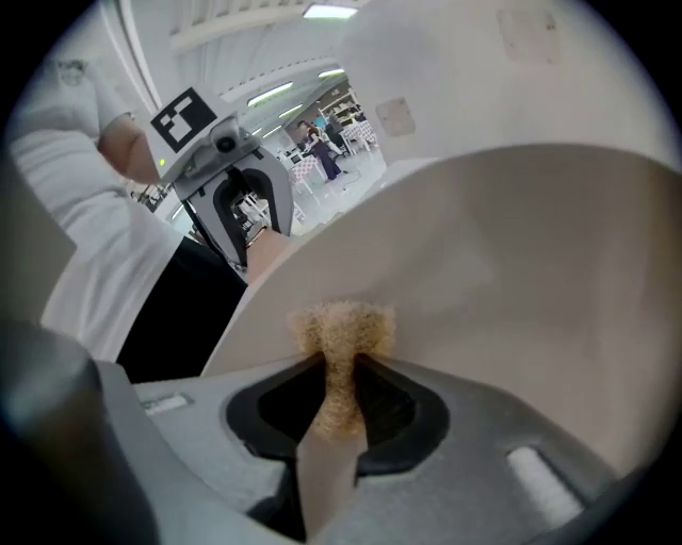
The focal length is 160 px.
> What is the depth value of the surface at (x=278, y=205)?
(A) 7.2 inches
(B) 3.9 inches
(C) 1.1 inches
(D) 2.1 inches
A
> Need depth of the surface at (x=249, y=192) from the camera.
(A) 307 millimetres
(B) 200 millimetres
B
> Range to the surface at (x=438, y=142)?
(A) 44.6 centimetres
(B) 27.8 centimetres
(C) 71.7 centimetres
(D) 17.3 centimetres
D
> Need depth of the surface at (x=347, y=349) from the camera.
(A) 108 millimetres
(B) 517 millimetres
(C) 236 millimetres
A
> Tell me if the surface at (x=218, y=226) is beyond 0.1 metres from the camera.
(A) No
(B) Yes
B
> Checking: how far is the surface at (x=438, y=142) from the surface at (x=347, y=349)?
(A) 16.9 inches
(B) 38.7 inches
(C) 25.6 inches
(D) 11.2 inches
D
